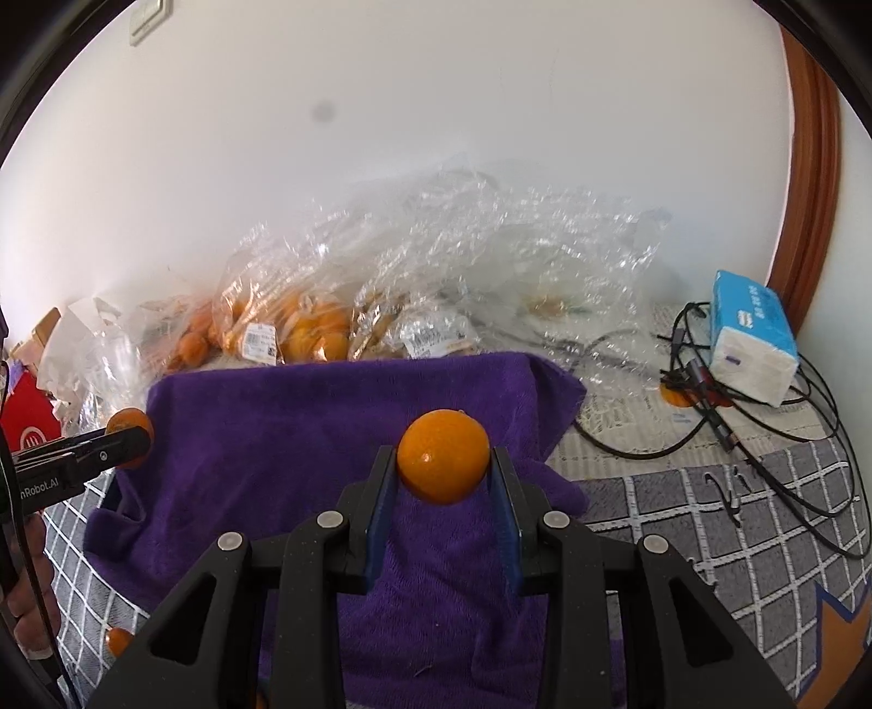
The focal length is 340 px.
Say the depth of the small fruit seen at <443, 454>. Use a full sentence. The image puts the small fruit seen at <443, 454> at a depth of 102 mm.
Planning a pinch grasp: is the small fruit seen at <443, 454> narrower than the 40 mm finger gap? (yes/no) Yes
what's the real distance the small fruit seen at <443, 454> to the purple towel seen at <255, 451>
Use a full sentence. The actual distance between the small fruit seen at <443, 454> and the purple towel seen at <255, 451> is close to 191 mm.
